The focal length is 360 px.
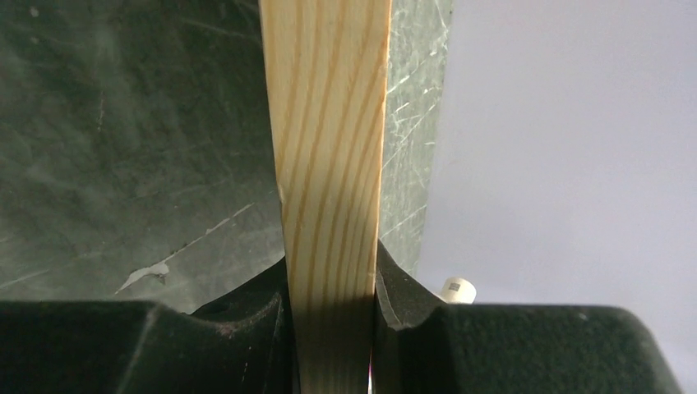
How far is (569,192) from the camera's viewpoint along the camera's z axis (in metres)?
0.639

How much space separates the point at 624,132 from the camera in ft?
1.825

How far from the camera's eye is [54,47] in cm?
15.6

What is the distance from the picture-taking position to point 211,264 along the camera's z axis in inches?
10.88

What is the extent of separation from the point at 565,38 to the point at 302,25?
616 millimetres

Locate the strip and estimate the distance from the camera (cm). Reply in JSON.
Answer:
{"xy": [329, 148], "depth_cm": 7.4}

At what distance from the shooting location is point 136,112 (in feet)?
0.637

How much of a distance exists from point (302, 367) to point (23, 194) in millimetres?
160

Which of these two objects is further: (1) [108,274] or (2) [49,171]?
(1) [108,274]

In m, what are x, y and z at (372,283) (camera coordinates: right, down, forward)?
(0.004, 0.022, 0.090)

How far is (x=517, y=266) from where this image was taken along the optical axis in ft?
2.497

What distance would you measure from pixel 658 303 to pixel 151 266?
2.686ft

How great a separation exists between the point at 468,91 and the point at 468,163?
143mm

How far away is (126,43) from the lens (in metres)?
0.180

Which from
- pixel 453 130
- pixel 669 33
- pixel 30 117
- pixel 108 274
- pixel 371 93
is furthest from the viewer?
pixel 453 130

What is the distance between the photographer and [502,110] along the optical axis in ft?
2.081

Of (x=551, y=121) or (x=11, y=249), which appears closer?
(x=11, y=249)

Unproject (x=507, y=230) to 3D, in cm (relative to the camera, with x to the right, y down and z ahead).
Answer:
(31.5, 7.2, 73.5)
